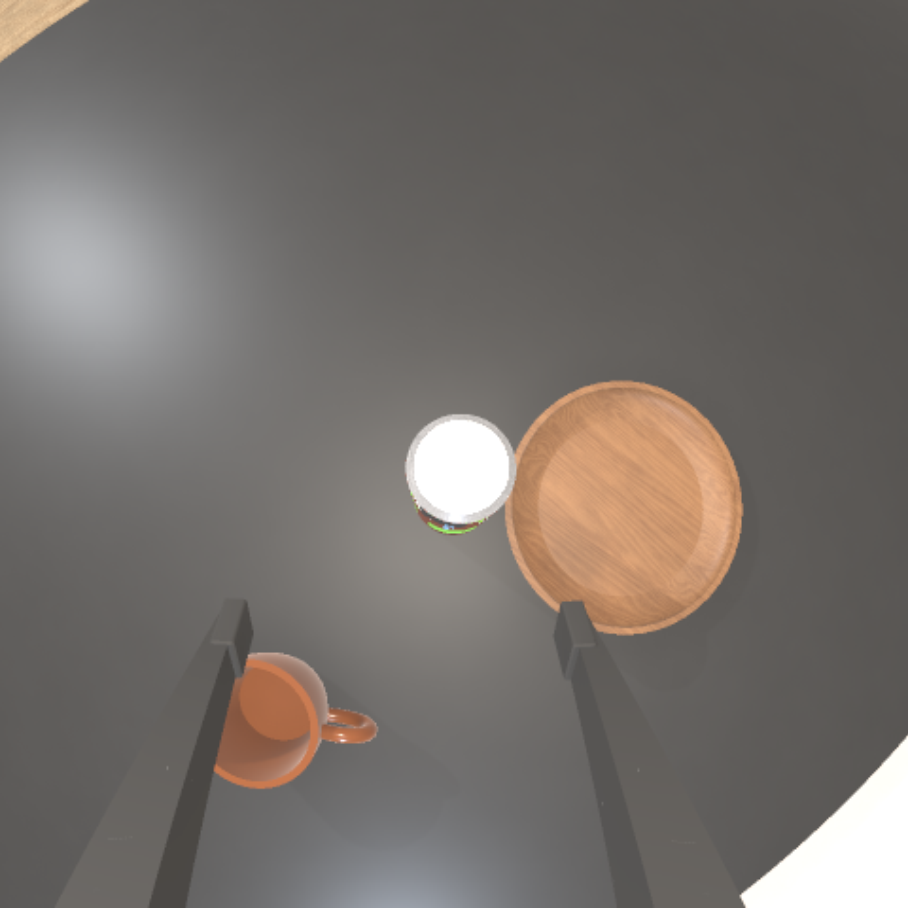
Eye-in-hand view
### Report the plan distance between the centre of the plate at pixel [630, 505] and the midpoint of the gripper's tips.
6 inches.

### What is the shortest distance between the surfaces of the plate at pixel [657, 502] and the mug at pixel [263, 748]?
5 inches.

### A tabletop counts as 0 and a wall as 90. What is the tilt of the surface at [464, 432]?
0 degrees.

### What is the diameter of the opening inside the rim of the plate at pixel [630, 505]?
7 inches.

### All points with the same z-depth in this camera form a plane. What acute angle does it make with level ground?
10 degrees.

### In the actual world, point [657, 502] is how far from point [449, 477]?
8 inches.

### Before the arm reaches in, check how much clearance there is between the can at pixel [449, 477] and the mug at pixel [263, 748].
5 inches.

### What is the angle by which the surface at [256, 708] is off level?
0 degrees.

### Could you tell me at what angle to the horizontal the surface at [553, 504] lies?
0 degrees.

